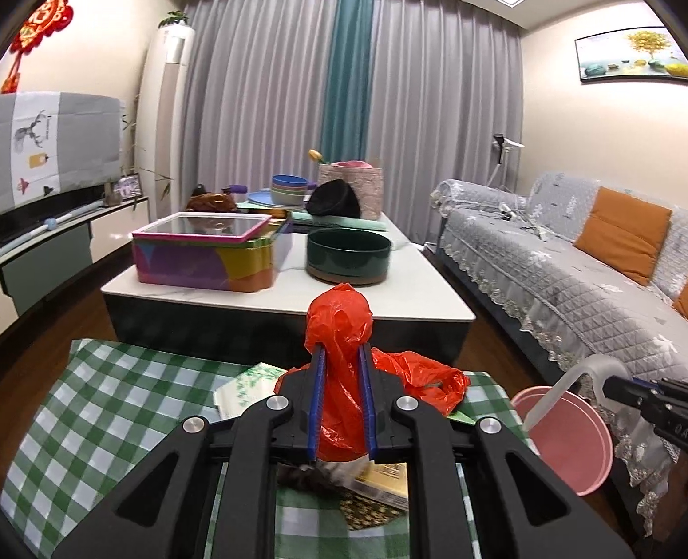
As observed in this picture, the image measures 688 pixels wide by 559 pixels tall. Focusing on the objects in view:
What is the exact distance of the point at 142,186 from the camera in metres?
1.385

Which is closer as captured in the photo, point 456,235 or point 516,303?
point 516,303

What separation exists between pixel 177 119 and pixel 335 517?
7.388 ft

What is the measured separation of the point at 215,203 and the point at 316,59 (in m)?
1.902

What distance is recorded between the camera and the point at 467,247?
1343 millimetres

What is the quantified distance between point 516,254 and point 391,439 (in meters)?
1.103

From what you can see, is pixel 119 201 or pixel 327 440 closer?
pixel 327 440

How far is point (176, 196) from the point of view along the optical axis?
5.558 ft

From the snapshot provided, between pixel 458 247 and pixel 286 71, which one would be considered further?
pixel 286 71

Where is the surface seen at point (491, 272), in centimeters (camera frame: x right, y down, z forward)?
(66.0, -3.1, 110.2)

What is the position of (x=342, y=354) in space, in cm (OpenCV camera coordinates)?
(-0.1, 3.0, 10.9)

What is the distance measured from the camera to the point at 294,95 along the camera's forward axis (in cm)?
167.6

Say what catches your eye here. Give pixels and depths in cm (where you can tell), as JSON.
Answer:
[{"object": "checked tablecloth", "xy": [99, 393]}, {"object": "crumpled red plastic bag", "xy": [343, 322], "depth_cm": 11.5}]

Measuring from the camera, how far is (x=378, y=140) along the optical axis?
1870 millimetres

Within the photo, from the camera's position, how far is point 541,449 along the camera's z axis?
1.275 feet

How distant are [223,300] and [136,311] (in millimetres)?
161

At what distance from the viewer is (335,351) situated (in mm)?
108

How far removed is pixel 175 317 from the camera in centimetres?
33.8
